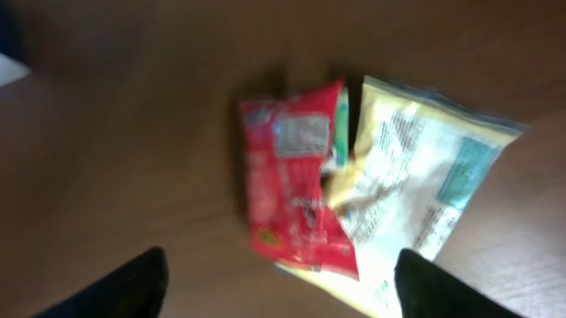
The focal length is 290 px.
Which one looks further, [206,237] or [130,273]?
[206,237]

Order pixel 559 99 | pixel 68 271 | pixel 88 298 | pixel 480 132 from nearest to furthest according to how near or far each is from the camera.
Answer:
pixel 88 298 < pixel 480 132 < pixel 559 99 < pixel 68 271

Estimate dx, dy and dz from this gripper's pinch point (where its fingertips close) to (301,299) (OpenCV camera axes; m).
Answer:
(0.022, 0.116, 0.211)

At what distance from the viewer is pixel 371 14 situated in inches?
11.44

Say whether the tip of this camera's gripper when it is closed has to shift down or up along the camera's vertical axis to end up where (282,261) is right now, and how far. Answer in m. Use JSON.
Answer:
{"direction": "down", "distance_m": 0.060}

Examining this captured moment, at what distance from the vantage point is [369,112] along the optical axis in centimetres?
24.3

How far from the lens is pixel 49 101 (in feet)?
1.19

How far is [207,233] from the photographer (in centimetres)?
32.5

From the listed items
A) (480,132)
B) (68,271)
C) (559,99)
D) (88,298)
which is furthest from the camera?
(68,271)

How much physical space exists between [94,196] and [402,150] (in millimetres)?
356

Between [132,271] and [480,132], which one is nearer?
[132,271]

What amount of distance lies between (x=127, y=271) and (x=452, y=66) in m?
0.31

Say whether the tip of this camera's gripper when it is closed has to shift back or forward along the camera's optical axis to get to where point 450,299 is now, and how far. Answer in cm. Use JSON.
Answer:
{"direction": "back", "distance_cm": 3.0}

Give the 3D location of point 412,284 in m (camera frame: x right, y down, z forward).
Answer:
(0.039, 0.037, 0.083)

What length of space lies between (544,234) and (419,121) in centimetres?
16.8

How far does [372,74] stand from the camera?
291mm

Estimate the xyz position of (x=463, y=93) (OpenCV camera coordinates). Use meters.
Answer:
(0.177, -0.063, 0.275)

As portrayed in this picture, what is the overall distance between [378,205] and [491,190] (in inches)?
4.46

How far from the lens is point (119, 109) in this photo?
345 mm

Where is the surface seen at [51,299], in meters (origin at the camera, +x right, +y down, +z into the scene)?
(-0.293, 0.181, 0.365)

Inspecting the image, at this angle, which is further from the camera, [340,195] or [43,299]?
[43,299]

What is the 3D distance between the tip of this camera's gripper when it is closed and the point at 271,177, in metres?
0.14

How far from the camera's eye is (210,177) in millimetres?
323

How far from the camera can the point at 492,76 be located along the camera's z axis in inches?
10.65

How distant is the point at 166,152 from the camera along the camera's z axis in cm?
33.3

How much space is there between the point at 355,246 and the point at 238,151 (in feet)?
0.51

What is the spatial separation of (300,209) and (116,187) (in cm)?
25.1
